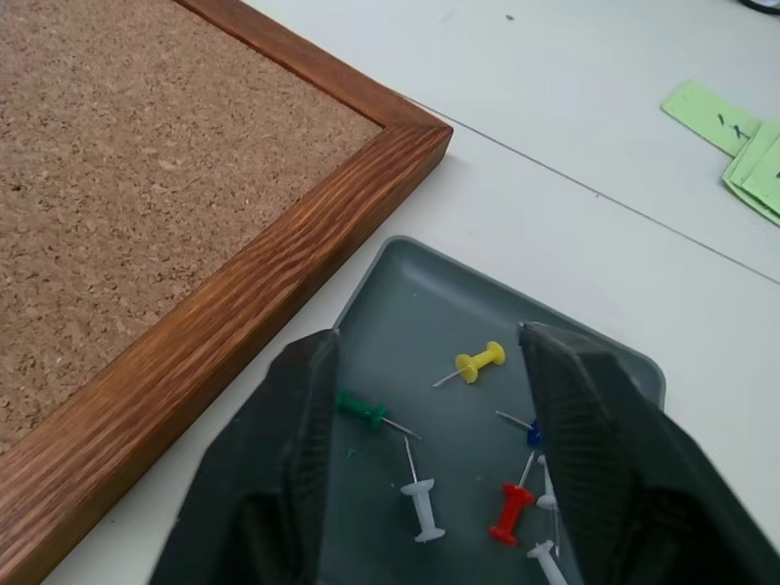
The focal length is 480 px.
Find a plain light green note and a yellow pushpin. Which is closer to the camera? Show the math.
Plain light green note: pixel (726, 127), depth ~ 24.8 cm
Yellow pushpin: pixel (467, 365), depth ~ 14.8 cm
Comparison: 14.8 < 24.8
Closer to the camera: yellow pushpin
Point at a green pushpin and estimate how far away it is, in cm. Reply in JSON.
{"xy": [347, 402], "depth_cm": 12.9}
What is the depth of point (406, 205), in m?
0.17
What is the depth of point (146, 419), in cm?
9.8
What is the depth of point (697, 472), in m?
0.06
